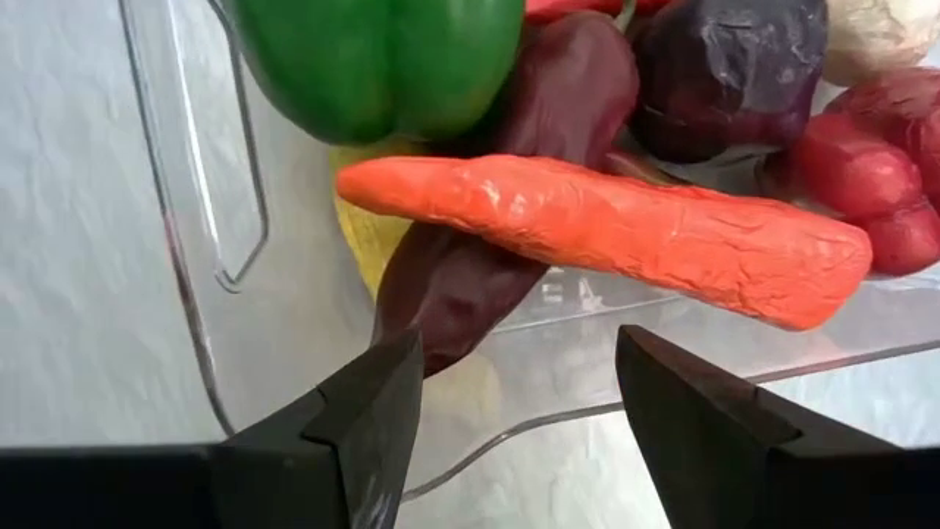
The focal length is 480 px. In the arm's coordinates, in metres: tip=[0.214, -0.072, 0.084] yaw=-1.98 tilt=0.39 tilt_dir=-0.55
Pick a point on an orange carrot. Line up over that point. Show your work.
Orange carrot: pixel (617, 234)
Where the gripper would land: (489, 319)
Error right in the image: about 0.024 m
Error up in the image: about 0.027 m
Image right, in the arm's axes = (cos(yaw), sin(yaw)) = (cos(-1.98), sin(-1.98)) = (-0.398, -0.917)
Image up, in the arm's axes = (-sin(yaw), cos(yaw)) = (0.917, -0.398)
Move = error right * image right + error up * image up = 0.024 * (-0.398, -0.917) + 0.027 * (0.917, -0.398) = (0.015, -0.033) m
Goal = tip + move = (0.214, -0.072) + (0.015, -0.033) = (0.229, -0.105) m
Distance to move = sqrt(0.015^2 + (-0.033)^2) = 0.036 m
Lined up before the move (within 0.02 m)? 0.036 >= 0.02, so no
